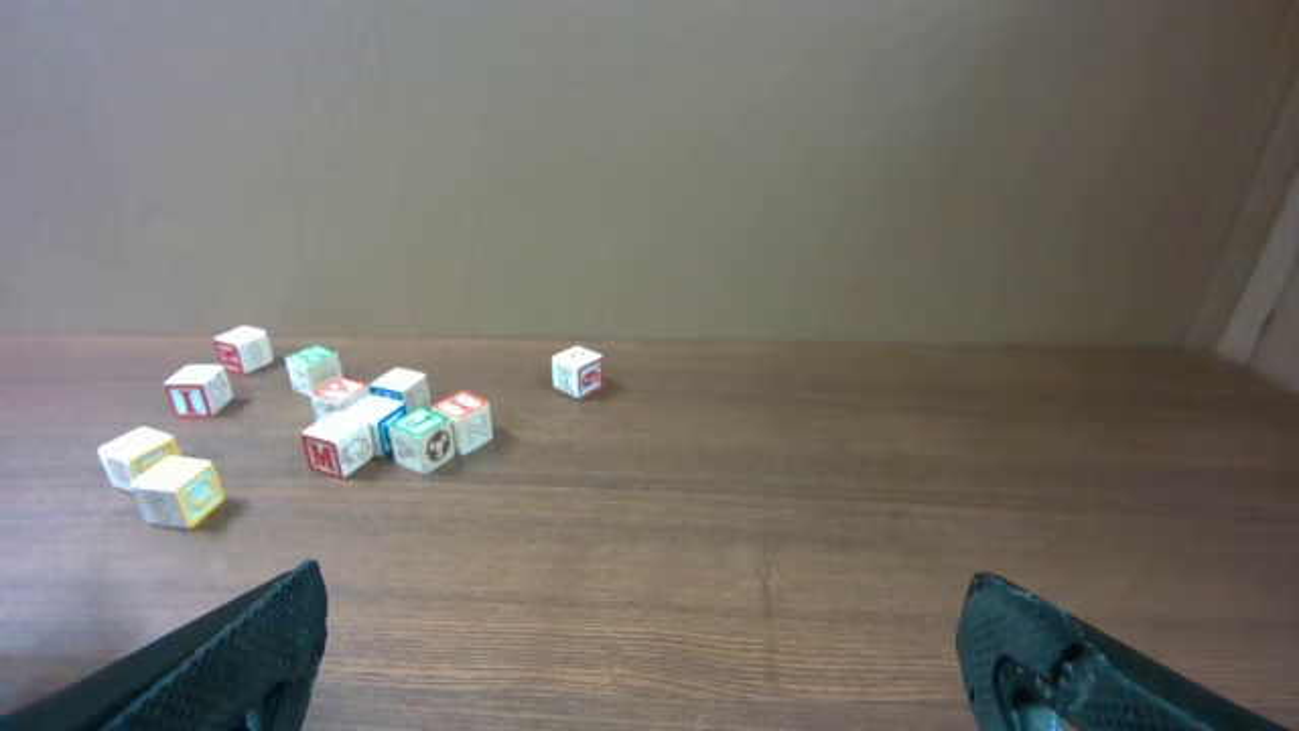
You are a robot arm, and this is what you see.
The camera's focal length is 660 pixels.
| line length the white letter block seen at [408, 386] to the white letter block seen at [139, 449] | 16.6 centimetres |
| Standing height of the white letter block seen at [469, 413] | 3.1 centimetres |
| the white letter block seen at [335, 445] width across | 4.7 centimetres |
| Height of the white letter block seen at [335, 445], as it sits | 2.9 centimetres |
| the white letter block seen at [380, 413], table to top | 3.0 centimetres |
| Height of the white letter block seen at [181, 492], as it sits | 2.9 centimetres |
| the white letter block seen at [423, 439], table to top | 3.1 centimetres |
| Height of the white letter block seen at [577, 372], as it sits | 3.2 centimetres |
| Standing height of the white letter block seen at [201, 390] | 3.0 centimetres |
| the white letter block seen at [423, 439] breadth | 4.3 centimetres |
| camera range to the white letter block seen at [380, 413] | 44.8 centimetres |
